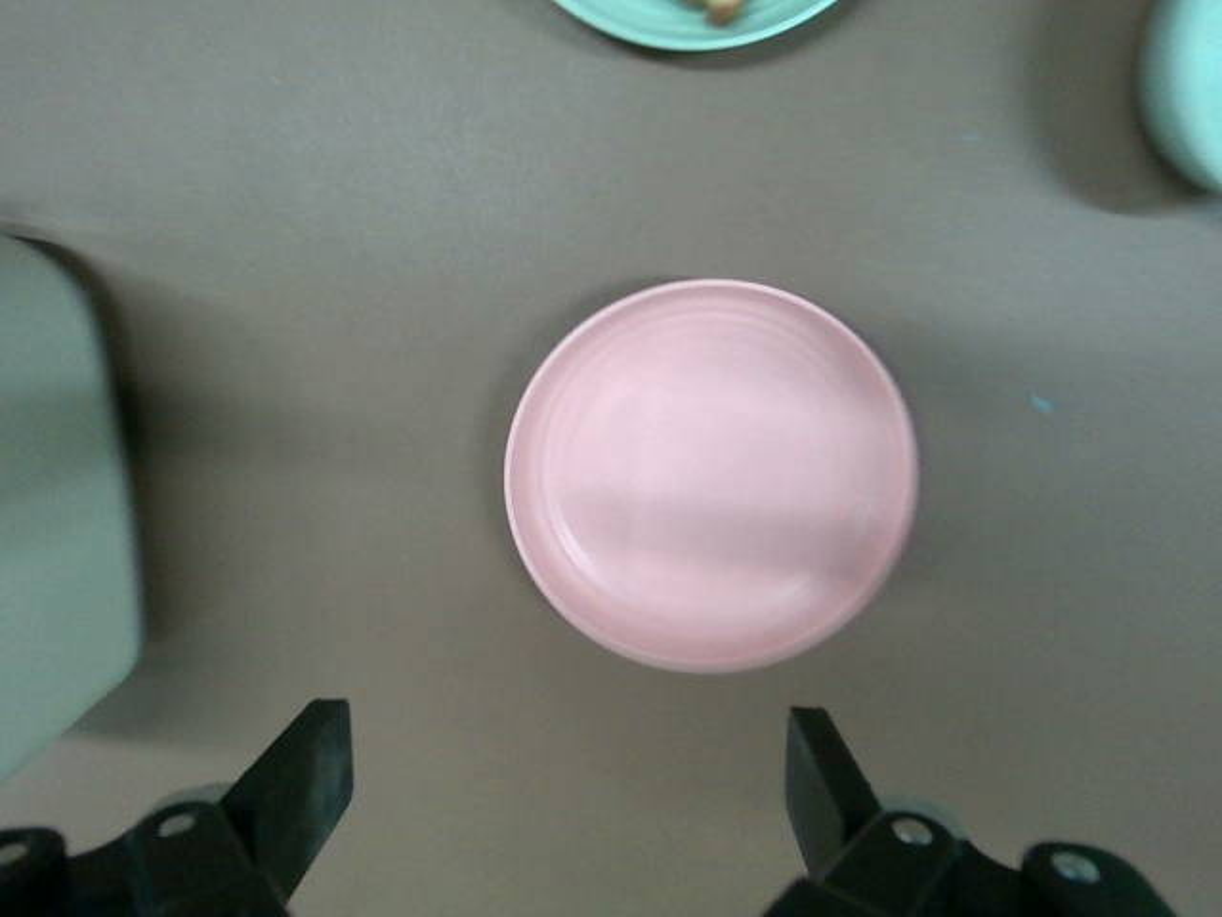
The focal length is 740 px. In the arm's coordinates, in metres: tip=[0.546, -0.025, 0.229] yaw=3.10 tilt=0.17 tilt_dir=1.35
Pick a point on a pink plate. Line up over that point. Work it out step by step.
Pink plate: pixel (711, 457)
Spot straight below the gripper: (609, 476)
Offset right in the image ≈ 0.053 m
Offset up in the image ≈ 0.010 m
Image right, in the arm's axes = (cos(yaw), sin(yaw)) = (cos(3.10), sin(3.10)) = (-0.999, 0.042)
Image up, in the arm's axes = (-sin(yaw), cos(yaw)) = (-0.042, -0.999)
Move = offset right × image right + offset up × image up = 0.053 × (-0.999, 0.042) + 0.010 × (-0.042, -0.999) = (-0.053, -0.008) m
Goal = tip + move = (0.546, -0.025) + (-0.053, -0.008) = (0.493, -0.033) m
Distance to move = √((-0.053)² + (-0.008)²) = 0.054 m
Lined up before the move (within 0.02 m)? 0.054 ≥ 0.02, so no
